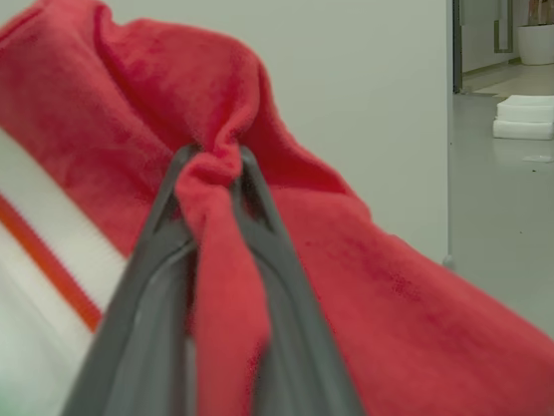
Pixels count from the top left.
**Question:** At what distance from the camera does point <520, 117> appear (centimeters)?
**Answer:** 315.4 centimeters from the camera.

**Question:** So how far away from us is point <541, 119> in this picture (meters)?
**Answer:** Close to 3.089 meters.

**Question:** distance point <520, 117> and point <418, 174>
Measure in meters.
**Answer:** ~2.464 meters

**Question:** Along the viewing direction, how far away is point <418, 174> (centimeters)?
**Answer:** That's 104.6 centimeters.

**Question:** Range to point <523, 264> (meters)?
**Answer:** Estimated at 1.771 meters.

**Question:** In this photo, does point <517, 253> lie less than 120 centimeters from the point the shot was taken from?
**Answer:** nope

